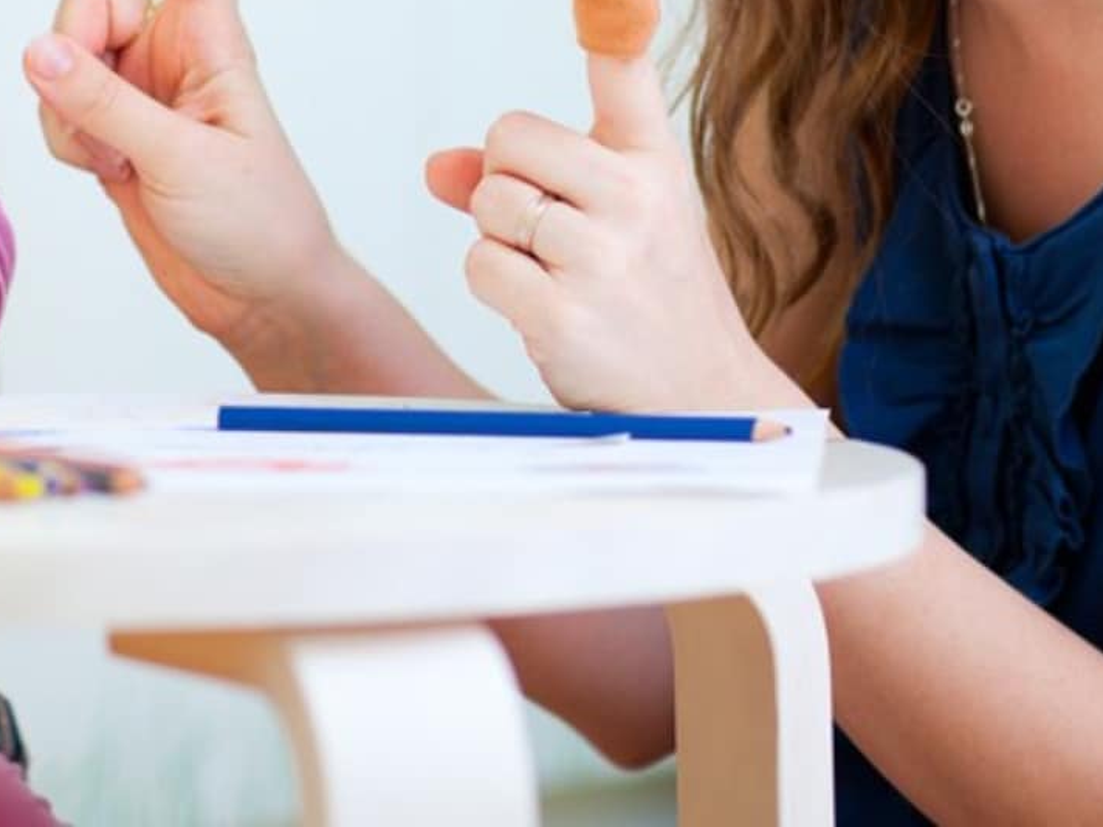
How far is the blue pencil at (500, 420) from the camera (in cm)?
173.7
